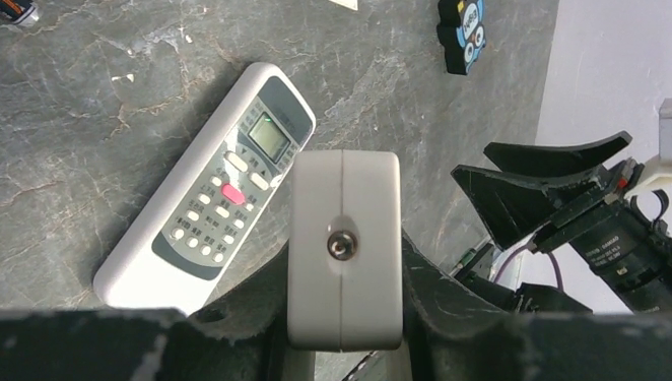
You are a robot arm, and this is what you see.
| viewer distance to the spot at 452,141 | 44.3 cm |
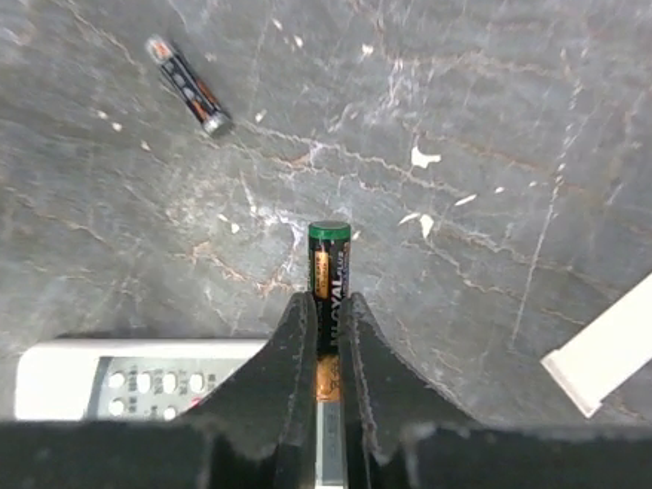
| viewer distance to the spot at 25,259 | 25.0 cm |
